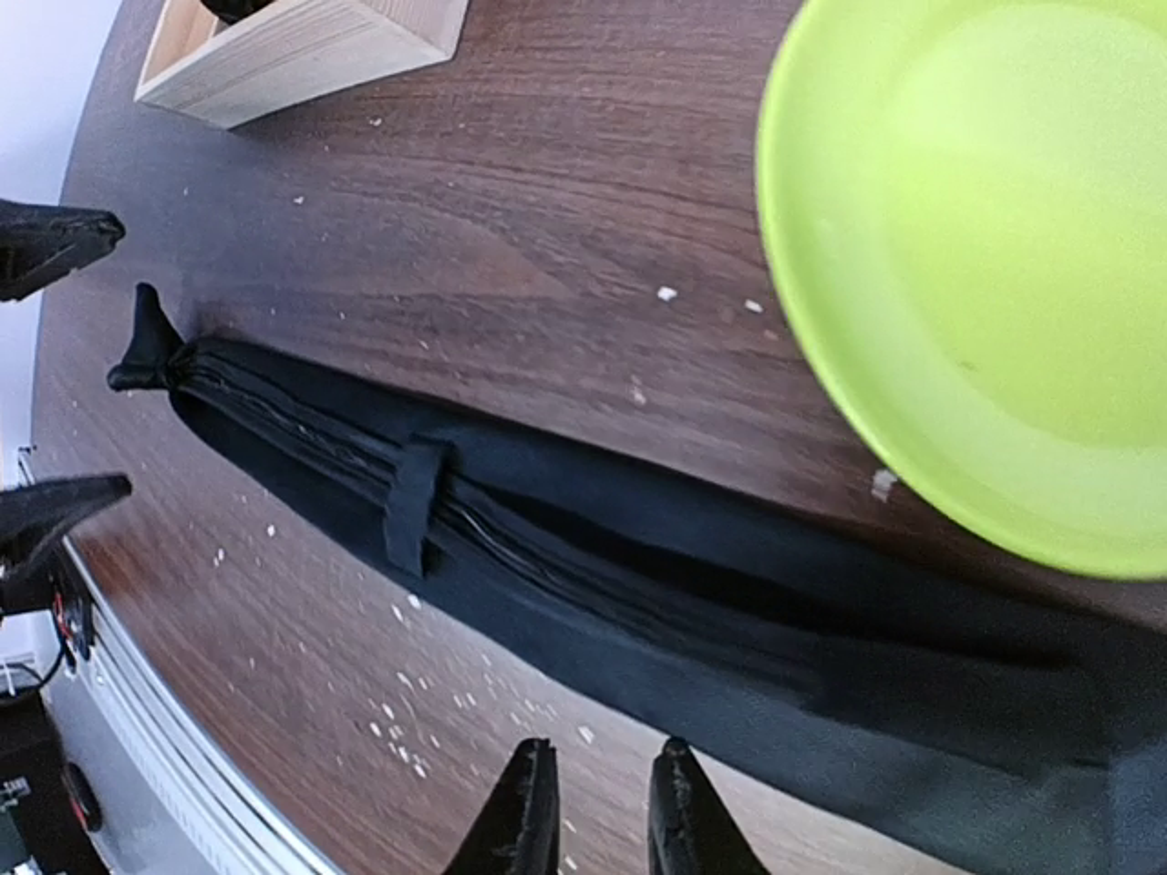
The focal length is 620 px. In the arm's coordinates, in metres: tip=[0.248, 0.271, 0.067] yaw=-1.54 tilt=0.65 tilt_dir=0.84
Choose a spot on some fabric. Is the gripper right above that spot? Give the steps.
Fabric: at (978, 724)
Where the gripper would land: (707, 667)
Error right in the picture ≈ 0.064 m
Error up in the picture ≈ -0.010 m
Picture right, in the arm's axes = (cos(yaw), sin(yaw)) = (cos(-1.54), sin(-1.54)) = (0.031, -1.000)
Picture up, in the arm's axes = (-sin(yaw), cos(yaw)) = (1.000, 0.031)
Move = error right × picture right + error up × picture up = 0.064 × (0.031, -1.000) + (-0.010) × (1.000, 0.031) = (-0.008, -0.064) m
New position = tip + move = (0.248, 0.271) + (-0.008, -0.064) = (0.240, 0.207) m
Length of the move = √((-0.008)² + (-0.064)²) = 0.064 m
Lined up (within 0.02 m)? 0.064 ≥ 0.02, so no
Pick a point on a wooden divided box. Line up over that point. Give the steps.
Wooden divided box: at (301, 50)
Where the gripper would land: (707, 667)
Error right in the picture ≈ -0.121 m
Error up in the picture ≈ 0.189 m
Picture right, in the arm's axes = (cos(yaw), sin(yaw)) = (cos(-1.54), sin(-1.54)) = (0.031, -1.000)
Picture up, in the arm's axes = (-sin(yaw), cos(yaw)) = (1.000, 0.031)
Move = error right × picture right + error up × picture up = -0.121 × (0.031, -1.000) + 0.189 × (1.000, 0.031) = (0.185, 0.127) m
New position = tip + move = (0.248, 0.271) + (0.185, 0.127) = (0.433, 0.398) m
Length of the move = √(0.185² + 0.127²) = 0.224 m
Lined up to begin with (within 0.02 m)? 0.224 ≥ 0.02, so no
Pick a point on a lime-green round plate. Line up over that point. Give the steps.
Lime-green round plate: at (961, 154)
Where the gripper would land: (707, 667)
Error right in the picture ≈ 0.063 m
Error up in the picture ≈ 0.113 m
Picture right, in the arm's axes = (cos(yaw), sin(yaw)) = (cos(-1.54), sin(-1.54)) = (0.031, -1.000)
Picture up, in the arm's axes = (-sin(yaw), cos(yaw)) = (1.000, 0.031)
Move = error right × picture right + error up × picture up = 0.063 × (0.031, -1.000) + 0.113 × (1.000, 0.031) = (0.115, -0.059) m
New position = tip + move = (0.248, 0.271) + (0.115, -0.059) = (0.363, 0.212) m
Length of the move = √(0.115² + (-0.059)²) = 0.129 m
Lined up to begin with (within 0.02 m)? 0.129 ≥ 0.02, so no
